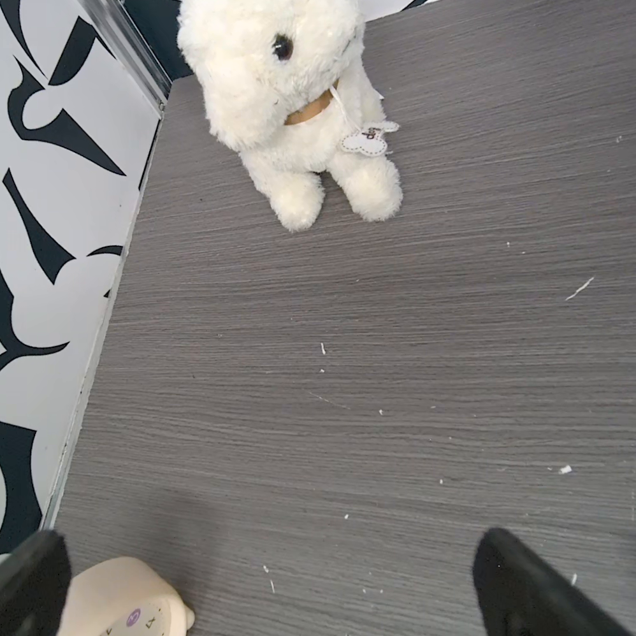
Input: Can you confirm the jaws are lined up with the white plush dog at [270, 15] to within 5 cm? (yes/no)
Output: no
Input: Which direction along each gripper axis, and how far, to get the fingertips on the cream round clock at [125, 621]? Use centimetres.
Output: The gripper should go 8.1 cm left, 17.9 cm down and 8.7 cm forward.
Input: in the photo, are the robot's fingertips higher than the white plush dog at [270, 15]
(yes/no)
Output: No.
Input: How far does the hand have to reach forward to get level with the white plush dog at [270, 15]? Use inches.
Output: 9.1 in or so.
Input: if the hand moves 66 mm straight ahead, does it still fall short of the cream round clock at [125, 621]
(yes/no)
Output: yes
